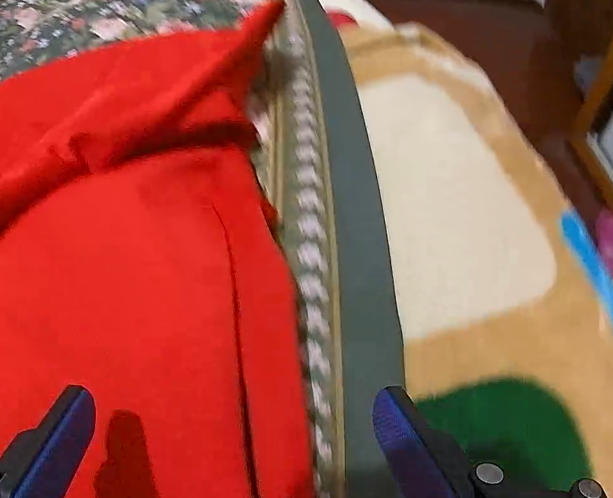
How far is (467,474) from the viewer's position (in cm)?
7.1

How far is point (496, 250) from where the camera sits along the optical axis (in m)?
0.18

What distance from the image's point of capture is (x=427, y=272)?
18.1 centimetres

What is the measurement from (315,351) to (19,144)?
9.23 inches

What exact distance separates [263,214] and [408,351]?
0.301 feet

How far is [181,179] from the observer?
0.590 ft

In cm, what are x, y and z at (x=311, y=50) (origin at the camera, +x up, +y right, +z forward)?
(16.5, 1.1, 30.1)

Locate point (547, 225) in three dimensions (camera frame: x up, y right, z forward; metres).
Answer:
(0.016, 0.139, 0.196)

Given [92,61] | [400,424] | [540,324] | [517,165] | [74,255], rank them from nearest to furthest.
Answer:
[400,424] < [74,255] < [540,324] < [517,165] < [92,61]

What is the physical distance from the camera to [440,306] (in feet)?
0.56

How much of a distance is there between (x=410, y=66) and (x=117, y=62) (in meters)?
0.22

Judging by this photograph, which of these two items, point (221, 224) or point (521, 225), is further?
point (521, 225)

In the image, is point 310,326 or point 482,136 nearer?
point 310,326

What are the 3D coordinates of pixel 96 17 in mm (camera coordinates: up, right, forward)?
(253, -204, 321)

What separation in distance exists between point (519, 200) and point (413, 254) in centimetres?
8.1

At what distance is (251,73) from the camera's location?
0.24 metres

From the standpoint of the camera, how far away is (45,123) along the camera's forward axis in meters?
0.22

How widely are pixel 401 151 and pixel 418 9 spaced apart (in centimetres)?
160.2

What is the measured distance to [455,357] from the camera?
15.8 centimetres

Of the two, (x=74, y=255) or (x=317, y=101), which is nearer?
(x=74, y=255)

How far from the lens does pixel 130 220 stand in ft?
0.50

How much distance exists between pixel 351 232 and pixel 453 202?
0.196 feet

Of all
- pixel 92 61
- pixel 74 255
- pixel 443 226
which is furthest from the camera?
pixel 92 61
